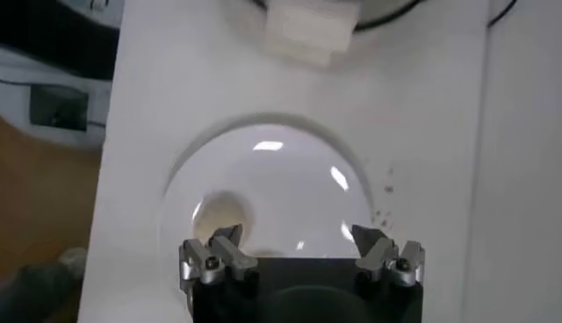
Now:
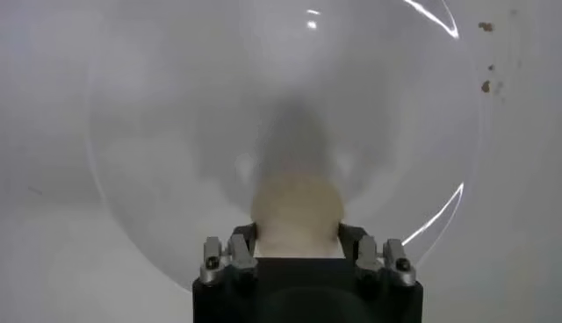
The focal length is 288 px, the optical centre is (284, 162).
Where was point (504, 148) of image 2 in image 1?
hidden
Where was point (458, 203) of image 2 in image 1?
hidden
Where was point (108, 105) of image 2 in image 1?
[169, 207]
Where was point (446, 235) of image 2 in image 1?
hidden
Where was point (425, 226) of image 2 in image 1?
hidden
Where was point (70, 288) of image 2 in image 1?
[128, 304]
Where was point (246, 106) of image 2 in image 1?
[244, 215]
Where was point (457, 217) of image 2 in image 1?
hidden
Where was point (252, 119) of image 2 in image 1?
[246, 223]
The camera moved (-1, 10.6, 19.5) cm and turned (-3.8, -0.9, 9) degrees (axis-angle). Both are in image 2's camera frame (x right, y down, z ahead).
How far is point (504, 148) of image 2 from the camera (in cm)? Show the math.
In image 1: hidden, so can't triangulate
Estimated depth ~ 26.7 cm
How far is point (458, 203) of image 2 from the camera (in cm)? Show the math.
In image 1: hidden, so can't triangulate
Estimated depth ~ 26.0 cm
